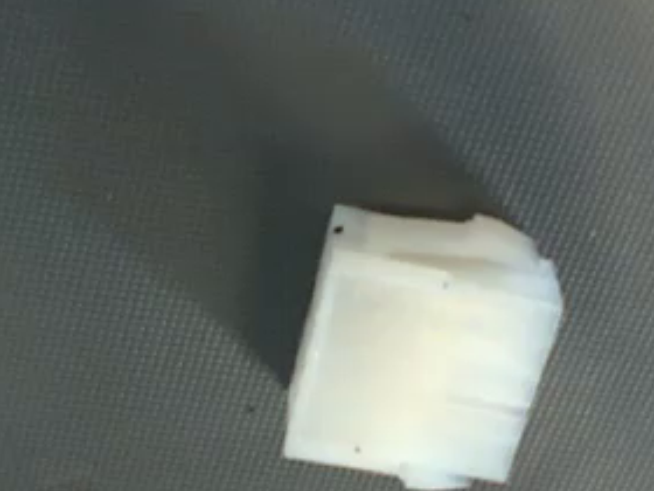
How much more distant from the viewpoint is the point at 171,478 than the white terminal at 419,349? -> 0.022 meters
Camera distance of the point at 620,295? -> 0.153 meters
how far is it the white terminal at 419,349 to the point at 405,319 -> 0.004 meters
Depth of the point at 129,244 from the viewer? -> 0.150 meters
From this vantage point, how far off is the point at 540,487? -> 0.165 meters
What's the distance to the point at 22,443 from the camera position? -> 0.163 meters
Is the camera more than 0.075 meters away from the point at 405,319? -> yes
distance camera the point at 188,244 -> 0.150 meters
